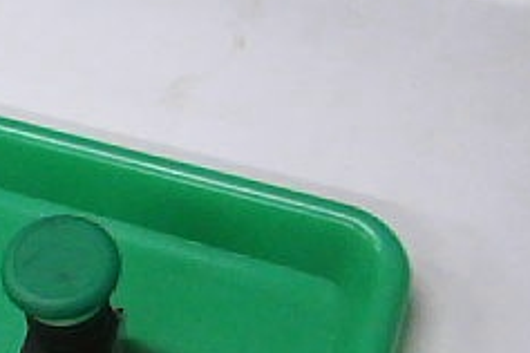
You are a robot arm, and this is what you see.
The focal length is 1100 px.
Is the green button at 63,262's width under 0.02 m?
A. No B. Yes
A
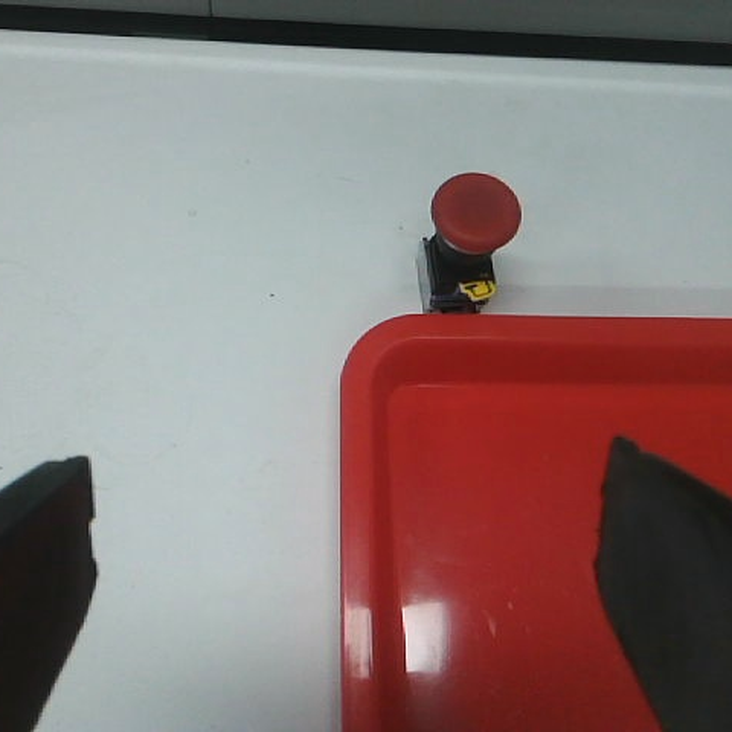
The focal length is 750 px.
Is the red button at 475,206's width under 0.05 m?
A. No B. Yes
B
